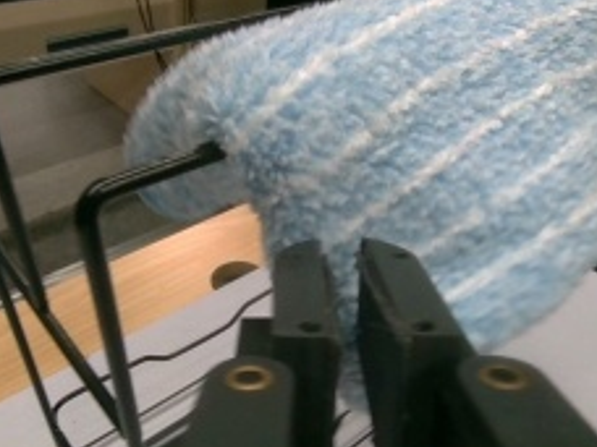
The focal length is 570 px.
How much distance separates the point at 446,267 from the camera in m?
0.127

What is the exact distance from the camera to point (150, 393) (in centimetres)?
36.5

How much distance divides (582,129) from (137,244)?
136.7cm

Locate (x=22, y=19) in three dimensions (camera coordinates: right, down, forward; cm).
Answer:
(-61.2, -45.1, 126.1)

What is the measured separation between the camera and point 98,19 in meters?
1.384

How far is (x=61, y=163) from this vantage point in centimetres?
165.4

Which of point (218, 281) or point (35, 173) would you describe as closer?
point (218, 281)

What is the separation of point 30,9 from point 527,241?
54.58 inches

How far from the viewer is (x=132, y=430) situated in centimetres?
12.1

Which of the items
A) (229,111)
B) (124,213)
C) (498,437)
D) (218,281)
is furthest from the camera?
(124,213)

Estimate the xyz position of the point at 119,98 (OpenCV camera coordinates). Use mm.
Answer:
(-605, -421, 1920)

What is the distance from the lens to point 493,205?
0.131 meters

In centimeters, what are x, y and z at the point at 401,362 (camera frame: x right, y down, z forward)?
(1.4, 1.8, 7.4)

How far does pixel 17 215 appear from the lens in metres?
0.144

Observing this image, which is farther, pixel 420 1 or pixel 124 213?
pixel 124 213

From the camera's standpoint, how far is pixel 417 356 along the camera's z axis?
7.3 cm

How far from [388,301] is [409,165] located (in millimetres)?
50

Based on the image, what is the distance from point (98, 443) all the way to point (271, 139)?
11.08 inches

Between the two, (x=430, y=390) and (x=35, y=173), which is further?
(x=35, y=173)

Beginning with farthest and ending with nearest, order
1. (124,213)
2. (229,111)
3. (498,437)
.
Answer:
(124,213) → (229,111) → (498,437)

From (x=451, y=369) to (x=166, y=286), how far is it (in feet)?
1.383

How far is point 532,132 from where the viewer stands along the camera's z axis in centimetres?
13.7

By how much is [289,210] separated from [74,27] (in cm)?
142.7
